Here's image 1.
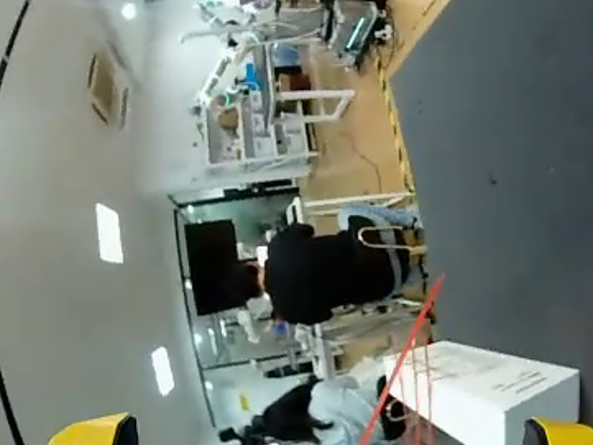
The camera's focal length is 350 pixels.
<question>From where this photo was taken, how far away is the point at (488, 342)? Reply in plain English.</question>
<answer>About 1.3 feet from the camera.</answer>
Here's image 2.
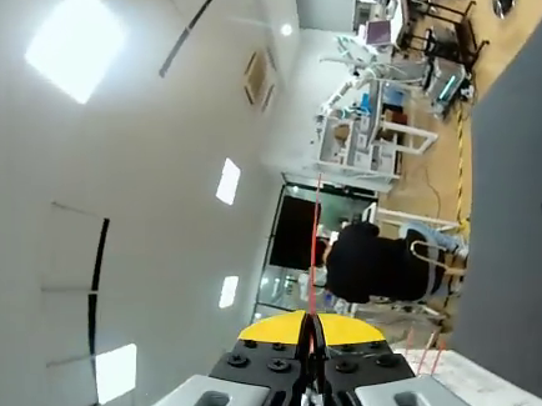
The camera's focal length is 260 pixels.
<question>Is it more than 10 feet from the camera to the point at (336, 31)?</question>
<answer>yep</answer>
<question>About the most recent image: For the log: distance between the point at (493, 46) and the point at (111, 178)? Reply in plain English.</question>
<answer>I'd say 10.1 feet.</answer>
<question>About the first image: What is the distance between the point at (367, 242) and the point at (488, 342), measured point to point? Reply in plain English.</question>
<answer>About 3.8 feet apart.</answer>
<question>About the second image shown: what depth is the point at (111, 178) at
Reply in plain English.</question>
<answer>About 5.7 feet.</answer>
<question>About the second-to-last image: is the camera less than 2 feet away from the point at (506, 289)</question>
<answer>yep</answer>
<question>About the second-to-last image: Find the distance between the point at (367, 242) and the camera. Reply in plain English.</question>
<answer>It's 5.0 feet away.</answer>
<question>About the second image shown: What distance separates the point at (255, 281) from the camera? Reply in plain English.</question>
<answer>Looks like 19.0 feet.</answer>
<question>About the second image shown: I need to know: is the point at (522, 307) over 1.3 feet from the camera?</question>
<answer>nope</answer>
